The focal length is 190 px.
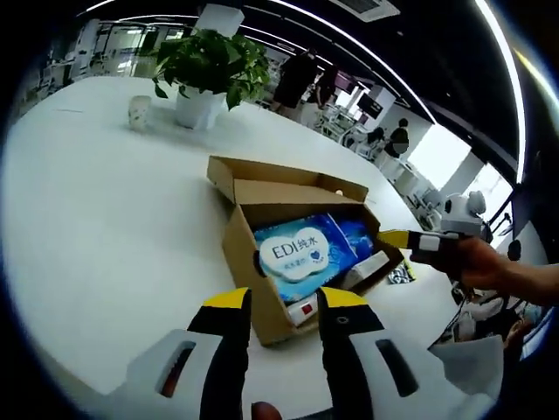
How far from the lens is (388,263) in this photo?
322 mm

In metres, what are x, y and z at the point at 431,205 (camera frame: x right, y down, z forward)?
(3.599, -0.096, 3.563)

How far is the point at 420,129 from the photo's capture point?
453.9cm

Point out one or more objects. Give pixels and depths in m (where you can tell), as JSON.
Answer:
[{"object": "tube", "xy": [302, 309], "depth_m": 0.210}, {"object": "small cup", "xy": [138, 112]}, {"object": "brown shoe box", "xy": [250, 241], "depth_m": 0.181}, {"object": "potted plant", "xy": [210, 66], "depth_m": 0.304}, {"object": "white-and-blue EDI wipes pack", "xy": [300, 254], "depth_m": 0.253}]

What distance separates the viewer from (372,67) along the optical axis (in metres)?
3.982

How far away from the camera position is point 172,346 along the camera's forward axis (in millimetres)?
45

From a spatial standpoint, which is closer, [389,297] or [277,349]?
[277,349]

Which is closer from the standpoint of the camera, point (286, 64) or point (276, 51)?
point (286, 64)

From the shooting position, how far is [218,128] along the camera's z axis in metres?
0.524

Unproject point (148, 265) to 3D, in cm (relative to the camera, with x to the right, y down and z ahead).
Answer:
(-17.5, 7.2, 17.9)

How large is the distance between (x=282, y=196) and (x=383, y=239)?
0.172m

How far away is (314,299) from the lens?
228 mm

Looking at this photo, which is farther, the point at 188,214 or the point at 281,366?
the point at 188,214

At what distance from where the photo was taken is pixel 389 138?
10.544 ft

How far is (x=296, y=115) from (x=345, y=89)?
1209 mm

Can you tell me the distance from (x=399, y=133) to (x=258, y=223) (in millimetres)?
4013

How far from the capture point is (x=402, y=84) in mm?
3497

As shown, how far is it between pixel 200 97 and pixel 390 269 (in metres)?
0.588
